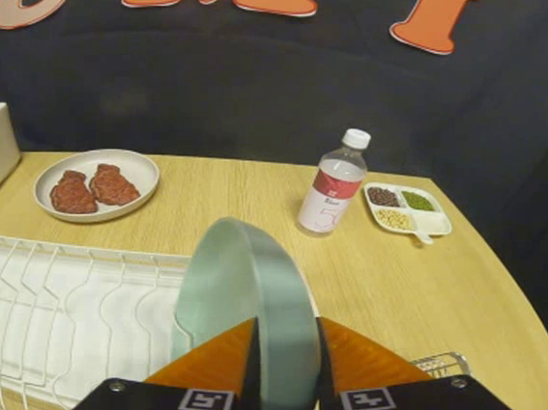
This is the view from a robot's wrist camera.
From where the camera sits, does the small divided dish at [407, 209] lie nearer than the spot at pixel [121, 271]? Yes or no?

No

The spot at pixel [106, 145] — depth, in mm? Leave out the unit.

589

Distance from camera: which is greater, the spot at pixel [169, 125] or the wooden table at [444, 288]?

spot at pixel [169, 125]

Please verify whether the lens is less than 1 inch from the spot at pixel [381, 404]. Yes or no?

No

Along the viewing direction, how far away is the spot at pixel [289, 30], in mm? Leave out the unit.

461

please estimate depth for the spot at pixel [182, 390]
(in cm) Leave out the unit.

7.1

